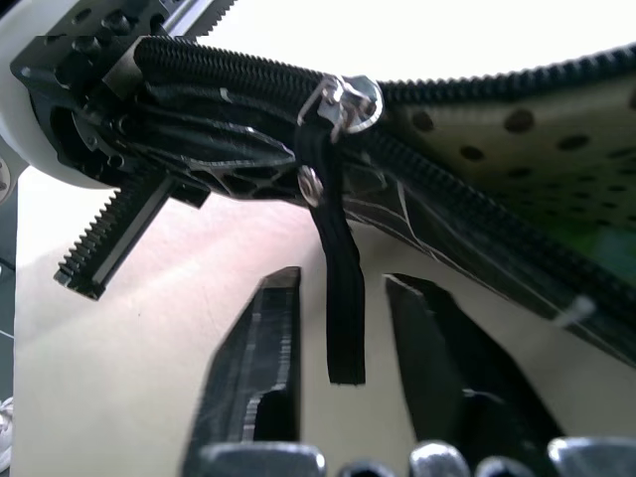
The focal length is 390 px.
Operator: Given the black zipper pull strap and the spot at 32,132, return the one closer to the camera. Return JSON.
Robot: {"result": "black zipper pull strap"}
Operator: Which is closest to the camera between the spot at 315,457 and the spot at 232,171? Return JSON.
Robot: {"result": "spot at 315,457"}
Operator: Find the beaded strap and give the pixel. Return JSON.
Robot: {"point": null}
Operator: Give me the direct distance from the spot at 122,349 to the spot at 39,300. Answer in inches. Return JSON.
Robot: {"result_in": 3.3}
